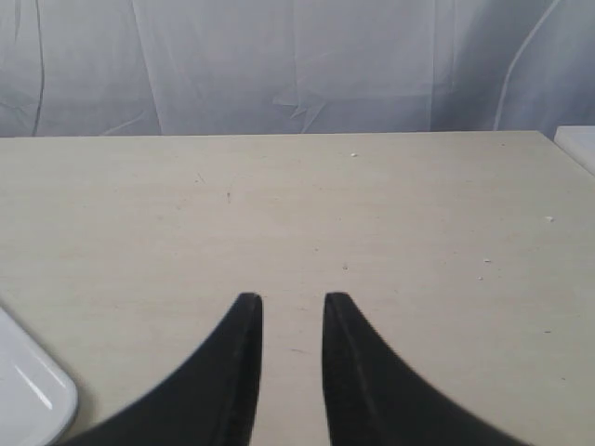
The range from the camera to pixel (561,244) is 44.7 centimetres.
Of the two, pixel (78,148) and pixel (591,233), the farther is pixel (78,148).
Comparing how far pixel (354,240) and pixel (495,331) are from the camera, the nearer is pixel (495,331).
